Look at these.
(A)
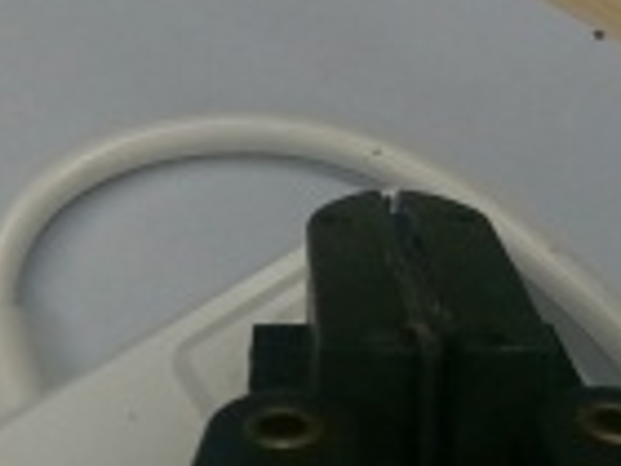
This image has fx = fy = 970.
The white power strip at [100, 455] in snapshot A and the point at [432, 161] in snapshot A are 3 inches apart.
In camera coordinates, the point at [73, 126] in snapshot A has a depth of 7 inches.
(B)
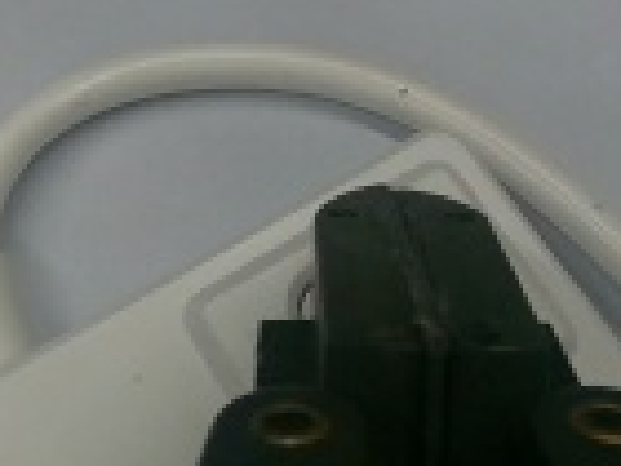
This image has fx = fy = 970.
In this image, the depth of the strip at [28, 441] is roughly 4 inches.
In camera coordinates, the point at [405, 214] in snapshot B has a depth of 4 inches.
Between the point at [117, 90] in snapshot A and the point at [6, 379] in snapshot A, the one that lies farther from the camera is the point at [117, 90] in snapshot A.
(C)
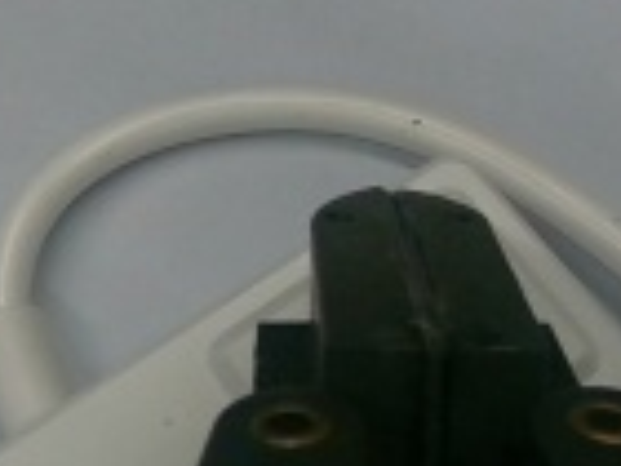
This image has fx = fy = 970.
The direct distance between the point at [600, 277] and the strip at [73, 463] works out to 3 inches.
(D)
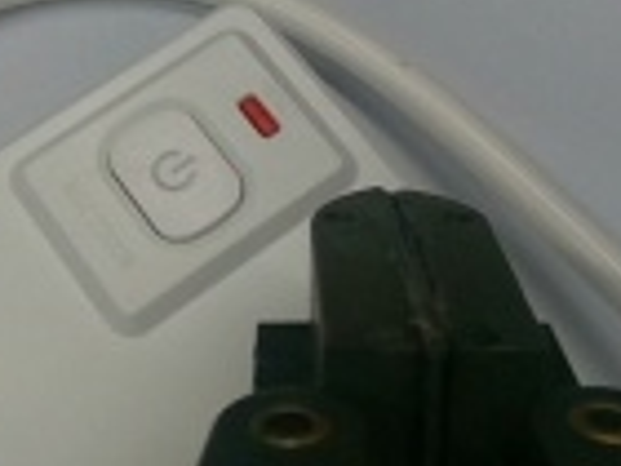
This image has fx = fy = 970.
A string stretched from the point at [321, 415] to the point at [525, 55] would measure 4 inches.
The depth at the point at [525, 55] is 7 inches.
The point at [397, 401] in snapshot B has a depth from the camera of 3 inches.
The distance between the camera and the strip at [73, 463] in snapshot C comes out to 4 inches.
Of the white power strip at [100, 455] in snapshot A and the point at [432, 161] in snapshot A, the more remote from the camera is the point at [432, 161] in snapshot A.
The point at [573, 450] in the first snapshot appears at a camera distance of 3 inches.
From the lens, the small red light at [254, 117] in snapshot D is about 5 inches away.
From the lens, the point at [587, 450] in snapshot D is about 3 inches away.
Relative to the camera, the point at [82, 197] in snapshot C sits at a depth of 6 inches.
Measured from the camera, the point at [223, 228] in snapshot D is 5 inches away.
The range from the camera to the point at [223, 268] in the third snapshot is 6 inches.
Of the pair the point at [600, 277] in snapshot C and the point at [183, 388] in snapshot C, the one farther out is the point at [600, 277] in snapshot C.
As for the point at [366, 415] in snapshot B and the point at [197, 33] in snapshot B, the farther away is the point at [197, 33] in snapshot B.
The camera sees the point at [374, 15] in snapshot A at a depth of 7 inches.
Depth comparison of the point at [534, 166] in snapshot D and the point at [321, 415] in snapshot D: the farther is the point at [534, 166] in snapshot D.
